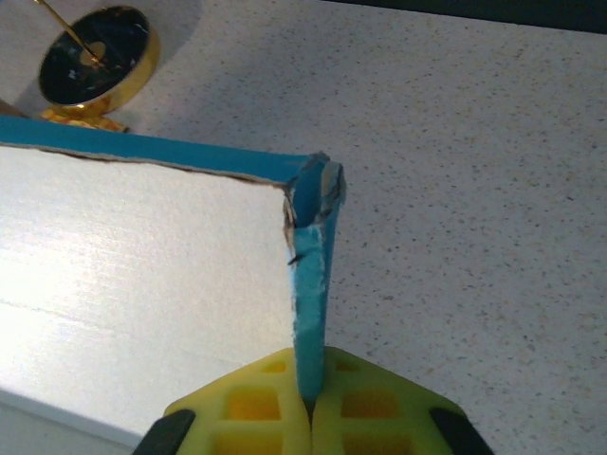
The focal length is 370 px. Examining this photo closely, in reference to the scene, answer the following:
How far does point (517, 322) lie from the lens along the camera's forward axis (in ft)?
0.857

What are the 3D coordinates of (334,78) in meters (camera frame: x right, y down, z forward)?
(0.029, -0.153, 0.370)

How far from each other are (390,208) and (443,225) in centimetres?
4.4

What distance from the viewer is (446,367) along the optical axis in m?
0.262

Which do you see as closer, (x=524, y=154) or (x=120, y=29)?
(x=524, y=154)

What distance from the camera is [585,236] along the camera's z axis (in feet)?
0.883

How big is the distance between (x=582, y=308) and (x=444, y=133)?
170 mm

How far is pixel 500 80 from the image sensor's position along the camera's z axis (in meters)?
0.327

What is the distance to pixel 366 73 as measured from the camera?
363 mm

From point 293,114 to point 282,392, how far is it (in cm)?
33.1

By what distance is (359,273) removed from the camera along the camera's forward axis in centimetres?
29.9

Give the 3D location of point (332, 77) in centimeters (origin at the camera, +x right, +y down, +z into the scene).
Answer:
(2.8, -15.5, 37.1)

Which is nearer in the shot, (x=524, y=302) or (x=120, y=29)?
(x=524, y=302)

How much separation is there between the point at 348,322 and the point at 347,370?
21.5 cm

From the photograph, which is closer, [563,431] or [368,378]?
[368,378]

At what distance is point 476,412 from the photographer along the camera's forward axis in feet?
0.816

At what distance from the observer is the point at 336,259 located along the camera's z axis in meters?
0.308

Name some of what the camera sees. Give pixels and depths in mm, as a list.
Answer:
- thin blue wall [310, 284]: 63 mm
